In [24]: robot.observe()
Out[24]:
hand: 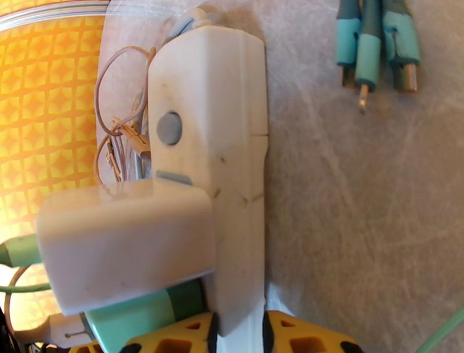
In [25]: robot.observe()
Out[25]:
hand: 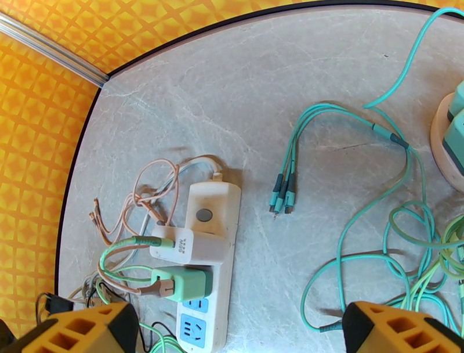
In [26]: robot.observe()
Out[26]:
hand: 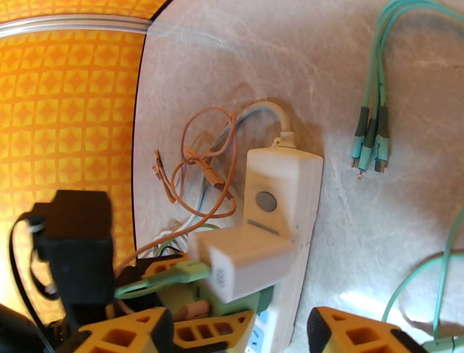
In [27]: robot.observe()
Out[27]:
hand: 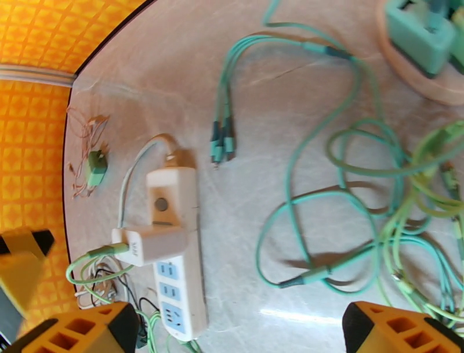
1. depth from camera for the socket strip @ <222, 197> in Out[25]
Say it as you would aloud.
two hundred forty-two millimetres
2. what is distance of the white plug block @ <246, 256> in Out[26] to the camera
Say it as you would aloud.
one hundred twenty-nine millimetres
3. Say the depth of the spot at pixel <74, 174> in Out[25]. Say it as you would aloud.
four hundred ninety-eight millimetres
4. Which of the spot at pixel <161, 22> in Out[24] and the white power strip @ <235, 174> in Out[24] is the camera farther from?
the spot at pixel <161, 22> in Out[24]
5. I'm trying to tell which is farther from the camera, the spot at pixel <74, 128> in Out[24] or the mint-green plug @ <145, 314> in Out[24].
the spot at pixel <74, 128> in Out[24]
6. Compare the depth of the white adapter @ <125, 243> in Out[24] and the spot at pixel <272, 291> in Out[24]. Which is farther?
the spot at pixel <272, 291> in Out[24]
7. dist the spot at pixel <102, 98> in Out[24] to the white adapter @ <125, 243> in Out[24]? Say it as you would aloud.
four hundred twenty millimetres
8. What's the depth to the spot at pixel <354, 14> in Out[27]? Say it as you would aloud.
one hundred forty-eight millimetres
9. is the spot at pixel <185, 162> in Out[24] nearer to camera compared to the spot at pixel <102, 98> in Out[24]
yes
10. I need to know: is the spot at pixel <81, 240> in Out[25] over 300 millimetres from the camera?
yes
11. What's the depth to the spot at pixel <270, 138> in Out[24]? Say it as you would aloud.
eighty-eight millimetres
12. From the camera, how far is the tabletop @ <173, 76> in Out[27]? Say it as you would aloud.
two hundred sixty-four millimetres
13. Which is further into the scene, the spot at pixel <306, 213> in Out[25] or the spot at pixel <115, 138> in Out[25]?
the spot at pixel <115, 138> in Out[25]
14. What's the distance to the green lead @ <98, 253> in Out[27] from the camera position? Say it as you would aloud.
one hundred sixty-one millimetres
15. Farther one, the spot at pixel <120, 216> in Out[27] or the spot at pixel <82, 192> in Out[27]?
the spot at pixel <82, 192> in Out[27]
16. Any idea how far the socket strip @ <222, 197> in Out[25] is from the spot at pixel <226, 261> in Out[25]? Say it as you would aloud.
sixty-three millimetres
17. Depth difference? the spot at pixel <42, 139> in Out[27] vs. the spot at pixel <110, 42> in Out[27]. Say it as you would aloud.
one hundred five millimetres
